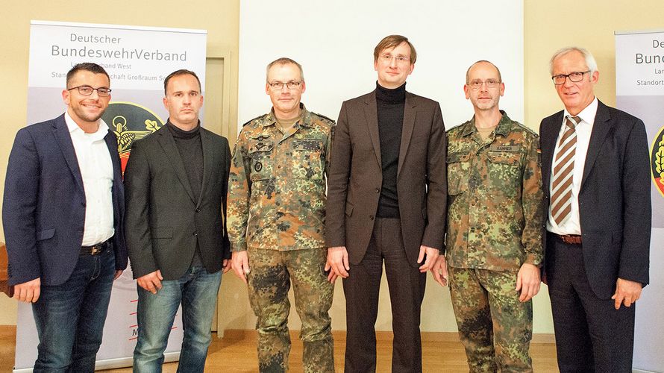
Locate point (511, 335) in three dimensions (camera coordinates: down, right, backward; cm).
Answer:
(68, 82, -203)

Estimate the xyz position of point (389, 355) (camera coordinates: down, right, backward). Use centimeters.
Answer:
(125, 42, -329)

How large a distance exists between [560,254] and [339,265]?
3.34ft

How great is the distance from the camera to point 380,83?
2193 millimetres

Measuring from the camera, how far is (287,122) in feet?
7.55

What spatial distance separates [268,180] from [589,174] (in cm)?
149

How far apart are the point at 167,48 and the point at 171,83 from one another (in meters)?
0.99

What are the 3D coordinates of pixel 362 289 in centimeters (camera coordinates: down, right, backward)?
(50, 15, -214)

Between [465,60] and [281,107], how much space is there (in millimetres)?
1954

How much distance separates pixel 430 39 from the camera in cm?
354

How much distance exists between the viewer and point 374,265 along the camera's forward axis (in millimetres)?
2137

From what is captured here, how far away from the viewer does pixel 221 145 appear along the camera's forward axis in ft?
7.72

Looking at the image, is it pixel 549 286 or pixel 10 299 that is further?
pixel 10 299

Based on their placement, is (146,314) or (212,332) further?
(212,332)

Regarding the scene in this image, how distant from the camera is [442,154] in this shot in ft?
7.07

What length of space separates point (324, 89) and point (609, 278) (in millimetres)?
2375

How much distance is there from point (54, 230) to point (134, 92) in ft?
4.56

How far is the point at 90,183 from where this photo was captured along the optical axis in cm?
208

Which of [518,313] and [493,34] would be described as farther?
[493,34]

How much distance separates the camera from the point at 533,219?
2068 millimetres

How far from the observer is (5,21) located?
358 cm
